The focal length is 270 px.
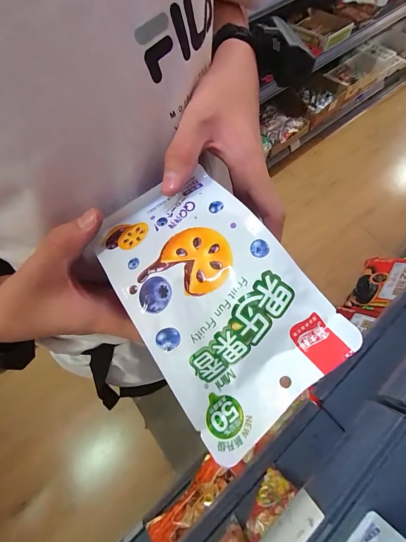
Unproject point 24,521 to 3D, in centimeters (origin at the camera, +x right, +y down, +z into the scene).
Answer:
(-66.5, 93.1, 114.7)

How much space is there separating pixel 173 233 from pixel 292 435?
24.78 inches

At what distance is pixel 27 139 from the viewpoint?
0.472 feet

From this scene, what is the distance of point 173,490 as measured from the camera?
92.0 cm

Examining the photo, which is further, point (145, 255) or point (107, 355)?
point (107, 355)

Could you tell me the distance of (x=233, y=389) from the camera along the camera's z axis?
144mm

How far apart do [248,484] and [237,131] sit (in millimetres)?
670

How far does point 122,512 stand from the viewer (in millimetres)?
1160

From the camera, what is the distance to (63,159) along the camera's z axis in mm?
158

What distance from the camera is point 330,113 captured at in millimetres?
1579

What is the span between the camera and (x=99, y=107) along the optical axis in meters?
0.152

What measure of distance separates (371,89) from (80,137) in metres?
2.234

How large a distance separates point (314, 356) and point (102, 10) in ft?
0.671

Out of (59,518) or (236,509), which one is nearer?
(236,509)

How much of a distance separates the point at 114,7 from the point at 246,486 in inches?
29.23

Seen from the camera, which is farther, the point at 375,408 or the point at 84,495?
the point at 84,495

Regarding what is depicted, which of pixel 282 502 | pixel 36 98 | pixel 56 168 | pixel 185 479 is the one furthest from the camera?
pixel 185 479

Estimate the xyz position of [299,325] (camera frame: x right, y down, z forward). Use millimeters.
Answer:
(52, 29, 147)

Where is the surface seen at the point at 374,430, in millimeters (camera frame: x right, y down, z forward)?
(189, 173, 305)

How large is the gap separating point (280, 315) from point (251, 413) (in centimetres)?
5.0

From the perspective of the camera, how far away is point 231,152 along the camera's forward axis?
0.186m

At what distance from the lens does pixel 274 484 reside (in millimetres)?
553

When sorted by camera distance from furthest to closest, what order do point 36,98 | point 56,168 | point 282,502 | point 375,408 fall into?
point 282,502, point 375,408, point 56,168, point 36,98
